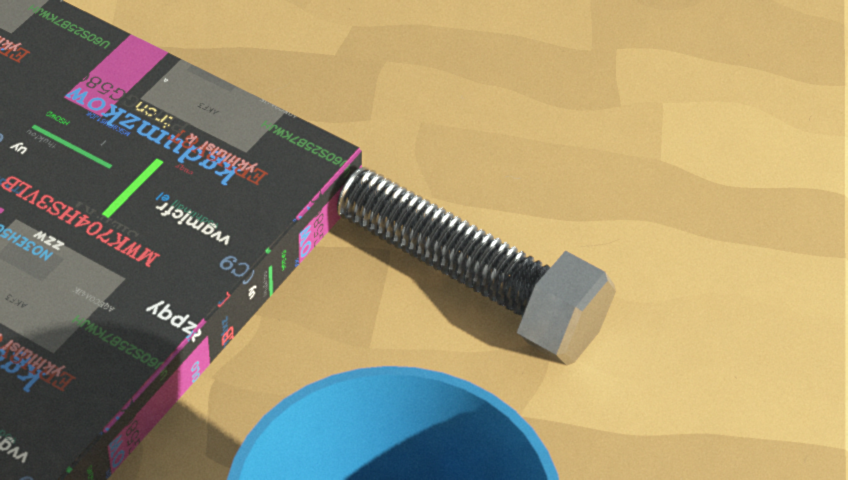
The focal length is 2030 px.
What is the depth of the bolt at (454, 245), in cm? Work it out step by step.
Physical span ≈ 9.9 cm
Endpoints: (345, 184), (600, 326)
Span in pixels = √((600 − 345)² + (326 − 184)²) = 292 px
Depth = focal length × physical span ÷ span in pixels = 2030 × 9.9 ÷ 292 = 68.8 cm
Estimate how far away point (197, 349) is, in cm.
65.1
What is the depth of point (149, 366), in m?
0.634
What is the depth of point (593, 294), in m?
0.651
